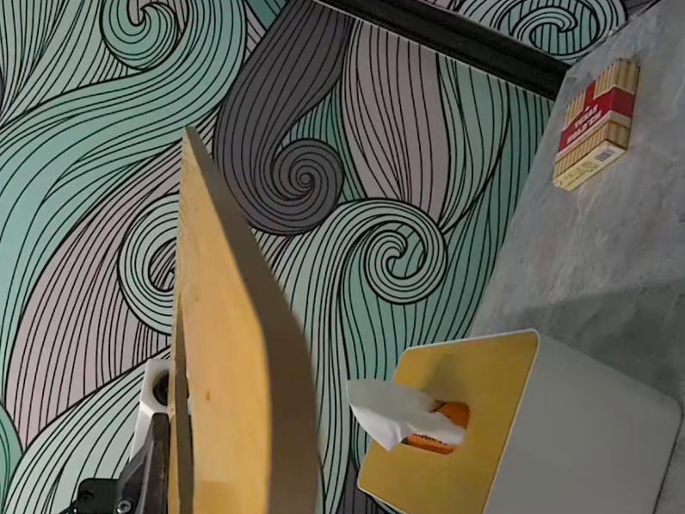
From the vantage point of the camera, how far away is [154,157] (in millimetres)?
711

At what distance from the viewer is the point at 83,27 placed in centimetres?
70.8

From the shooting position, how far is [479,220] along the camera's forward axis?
0.817 metres

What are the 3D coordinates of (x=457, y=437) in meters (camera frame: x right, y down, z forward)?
(0.070, 0.113, 0.413)

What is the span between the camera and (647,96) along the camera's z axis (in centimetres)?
60.3

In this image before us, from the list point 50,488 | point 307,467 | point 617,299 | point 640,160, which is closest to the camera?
point 307,467

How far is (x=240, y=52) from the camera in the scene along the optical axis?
76.2cm

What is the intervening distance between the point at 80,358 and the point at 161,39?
39.1 cm

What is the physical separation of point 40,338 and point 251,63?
16.52 inches

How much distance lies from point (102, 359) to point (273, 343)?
26.63 inches

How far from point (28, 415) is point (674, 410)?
1.990 ft

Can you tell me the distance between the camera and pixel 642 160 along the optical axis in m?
0.564

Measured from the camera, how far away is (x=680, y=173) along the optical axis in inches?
20.16

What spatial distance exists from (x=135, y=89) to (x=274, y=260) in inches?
10.58

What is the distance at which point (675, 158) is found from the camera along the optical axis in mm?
526

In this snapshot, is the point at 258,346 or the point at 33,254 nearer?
the point at 258,346

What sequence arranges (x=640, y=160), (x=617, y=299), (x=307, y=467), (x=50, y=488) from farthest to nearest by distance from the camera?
(x=50, y=488)
(x=640, y=160)
(x=617, y=299)
(x=307, y=467)

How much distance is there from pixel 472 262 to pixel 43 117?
0.565 m

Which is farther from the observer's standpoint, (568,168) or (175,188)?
(175,188)

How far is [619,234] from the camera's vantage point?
547mm

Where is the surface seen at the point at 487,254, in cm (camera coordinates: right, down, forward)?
(16.6, 0.2, 81.3)

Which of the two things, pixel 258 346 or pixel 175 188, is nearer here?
pixel 258 346

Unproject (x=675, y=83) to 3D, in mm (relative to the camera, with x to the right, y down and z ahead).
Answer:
(246, -122, 569)
